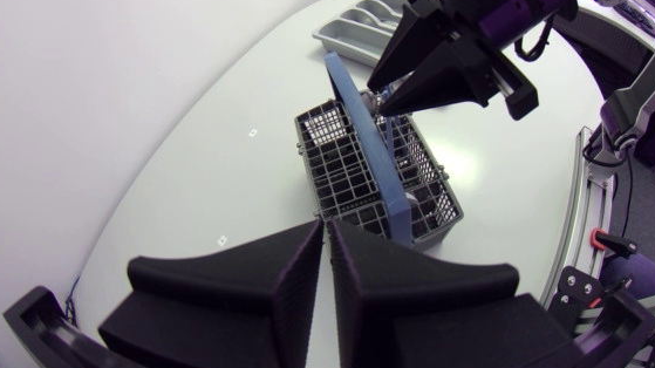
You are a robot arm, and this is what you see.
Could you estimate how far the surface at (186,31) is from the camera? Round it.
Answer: Around 53 centimeters
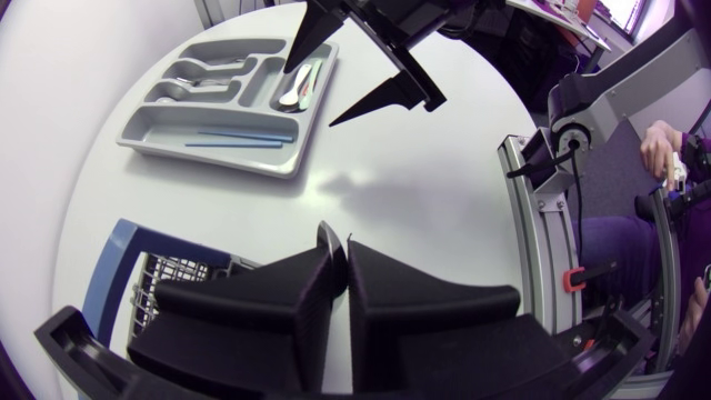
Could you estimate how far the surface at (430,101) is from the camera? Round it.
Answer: Around 20 centimeters
